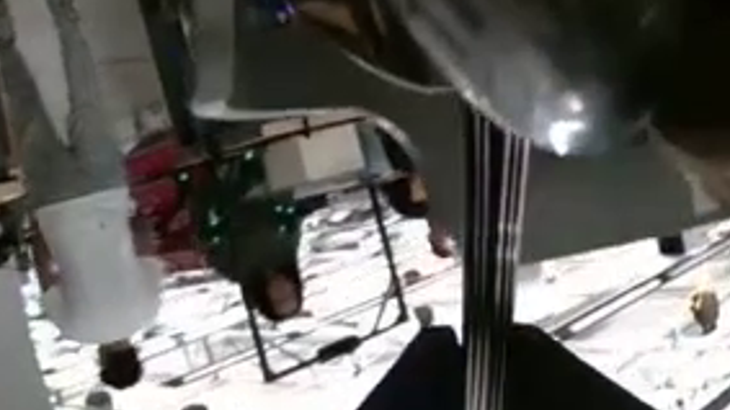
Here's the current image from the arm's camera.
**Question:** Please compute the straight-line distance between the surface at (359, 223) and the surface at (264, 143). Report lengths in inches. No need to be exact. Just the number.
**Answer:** 36

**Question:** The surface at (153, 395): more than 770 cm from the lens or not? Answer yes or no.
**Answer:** No

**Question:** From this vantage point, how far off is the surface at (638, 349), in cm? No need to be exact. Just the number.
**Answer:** 442

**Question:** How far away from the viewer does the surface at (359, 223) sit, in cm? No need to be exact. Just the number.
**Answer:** 415

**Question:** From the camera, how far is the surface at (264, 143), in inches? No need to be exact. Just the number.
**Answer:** 133

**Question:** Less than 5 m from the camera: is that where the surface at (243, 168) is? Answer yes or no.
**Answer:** Yes

